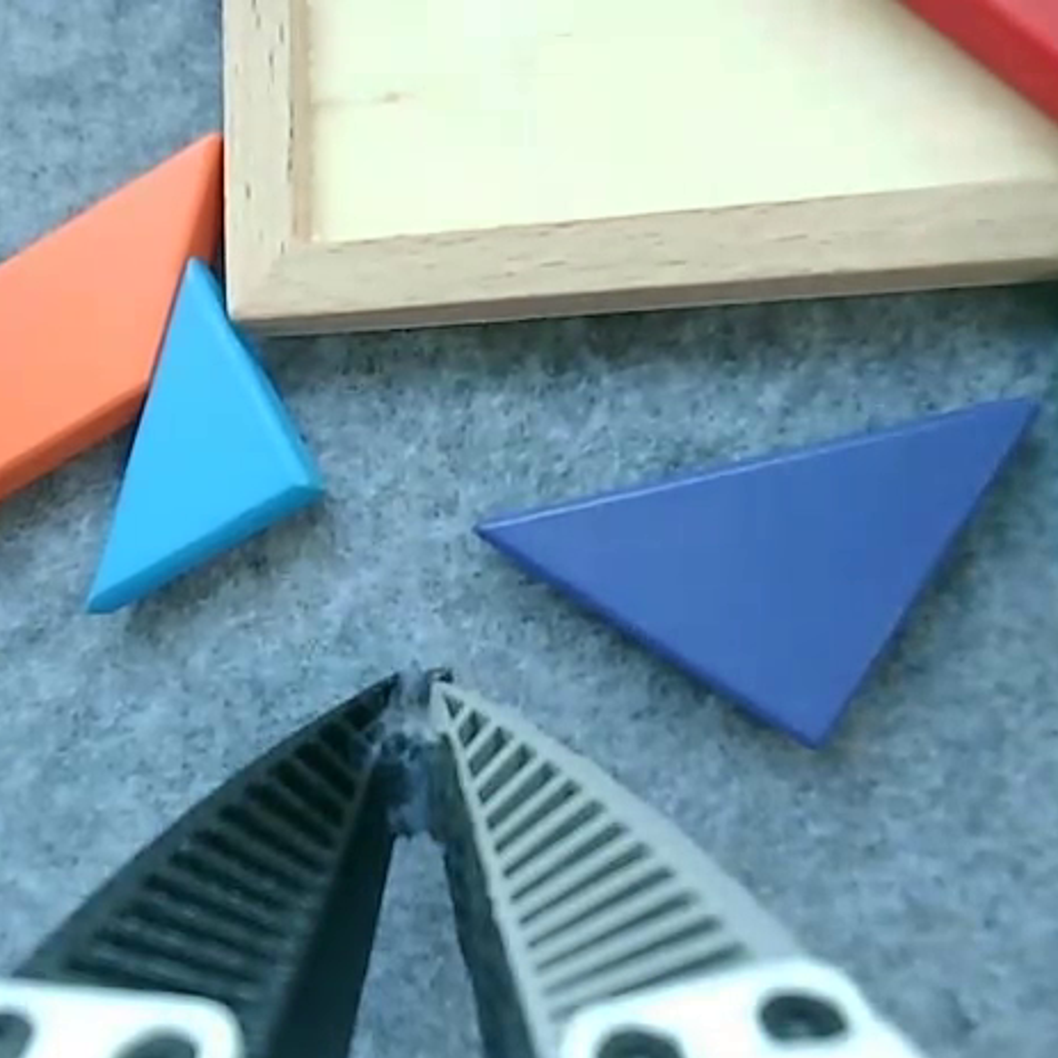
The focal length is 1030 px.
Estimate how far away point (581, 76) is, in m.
0.133
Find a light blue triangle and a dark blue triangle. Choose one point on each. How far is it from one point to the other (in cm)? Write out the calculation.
Light blue triangle: at (222, 467), depth ≈ 13.2 cm
Dark blue triangle: at (771, 572), depth ≈ 11.9 cm
Difference in the image plane ≈ 6.7 cm
Depth difference = 13.2 − 11.9 = 1.3 cm
Distance = √(difference in the image plane² + depth difference²) = √(6.7² + 1.3²) = 6.8 cm
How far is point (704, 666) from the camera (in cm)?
12.0
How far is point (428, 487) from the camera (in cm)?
13.6
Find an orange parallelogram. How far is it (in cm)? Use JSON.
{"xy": [30, 364], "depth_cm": 13.7}
